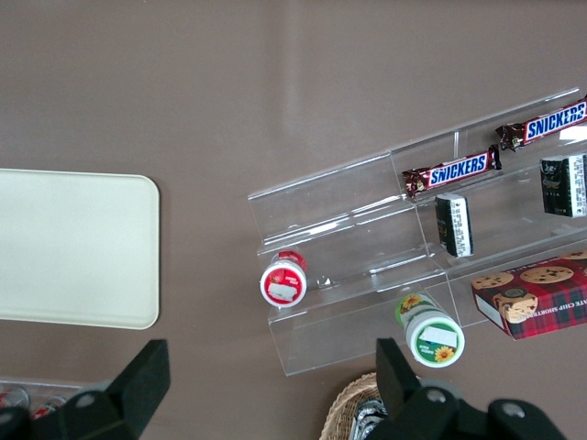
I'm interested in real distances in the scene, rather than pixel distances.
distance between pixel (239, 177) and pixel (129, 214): 194 mm
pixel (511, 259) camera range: 541 mm
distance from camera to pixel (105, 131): 591 mm
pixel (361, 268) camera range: 589 mm
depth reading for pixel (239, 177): 584 mm
